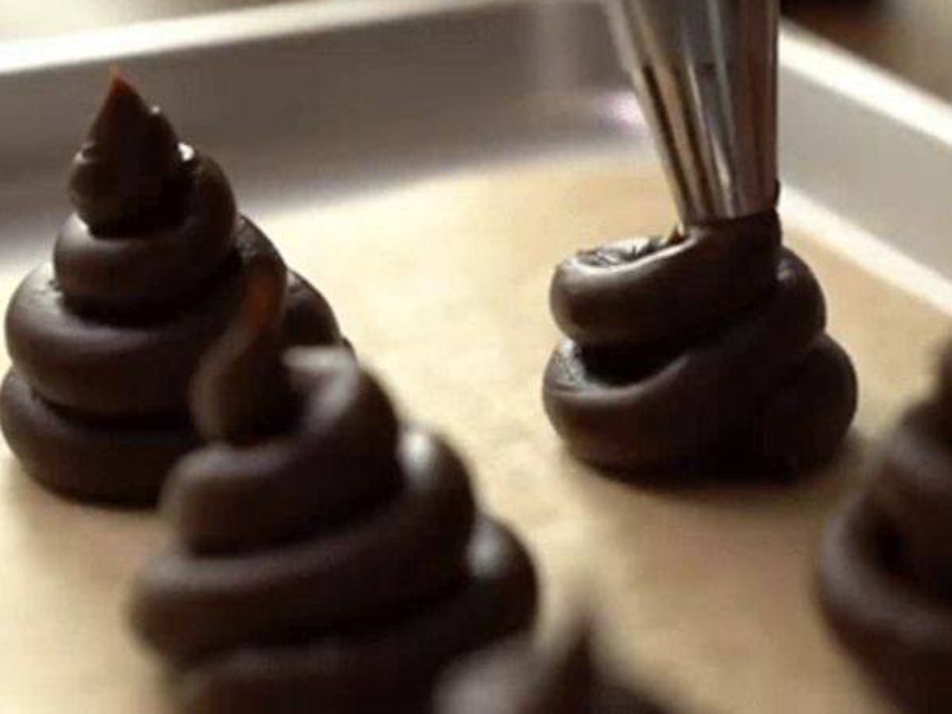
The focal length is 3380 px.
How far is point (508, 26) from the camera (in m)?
0.505
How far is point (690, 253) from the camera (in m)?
0.385
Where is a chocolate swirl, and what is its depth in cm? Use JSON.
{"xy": [130, 312], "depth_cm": 38.6}
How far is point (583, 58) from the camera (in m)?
0.502
